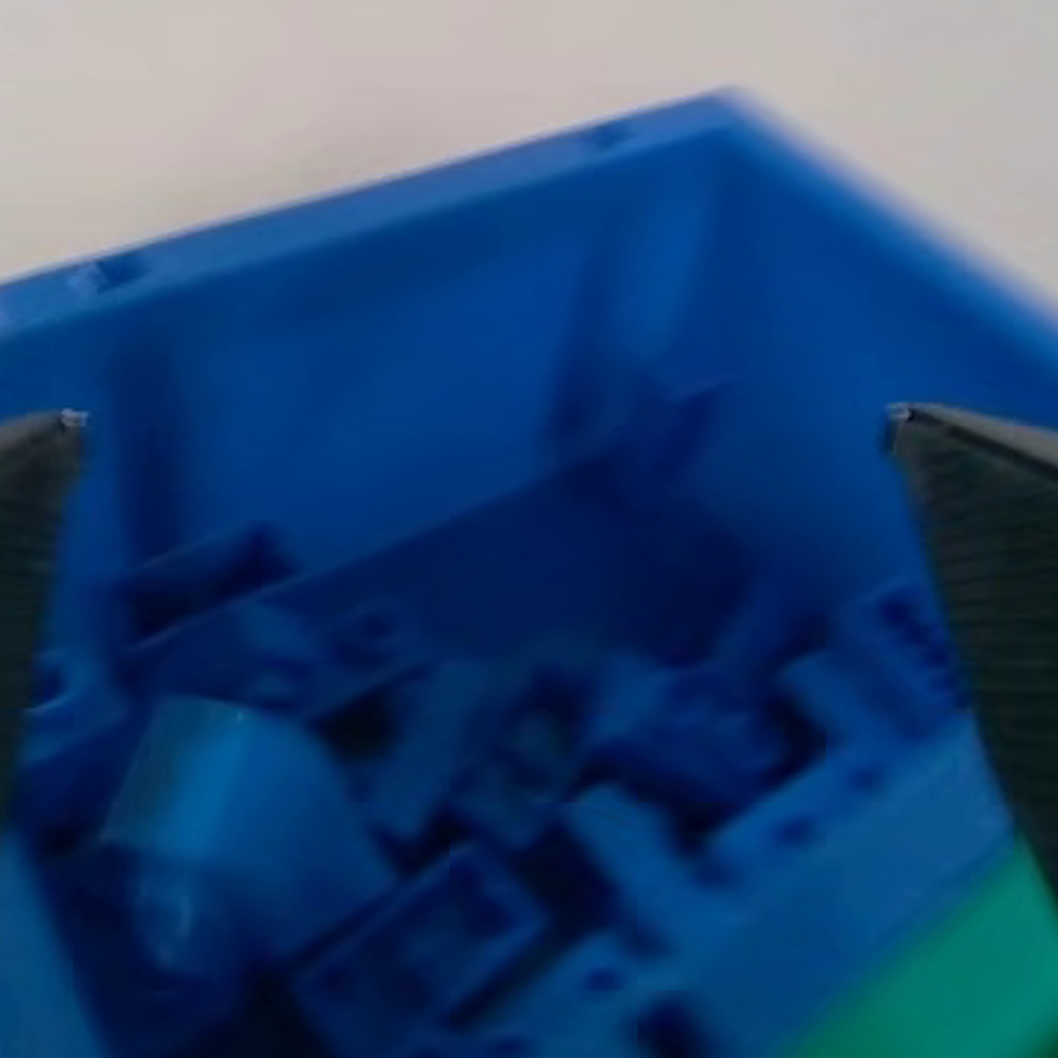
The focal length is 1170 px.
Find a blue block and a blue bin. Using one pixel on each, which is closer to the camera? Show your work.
Blue block: pixel (459, 924), depth ≈ 17.6 cm
Blue bin: pixel (486, 483), depth ≈ 25.0 cm
Compare the depths: 17.6 < 25.0
Closer to the camera: blue block
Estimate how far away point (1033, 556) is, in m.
0.080
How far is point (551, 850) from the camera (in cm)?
18.5
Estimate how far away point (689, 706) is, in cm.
20.7
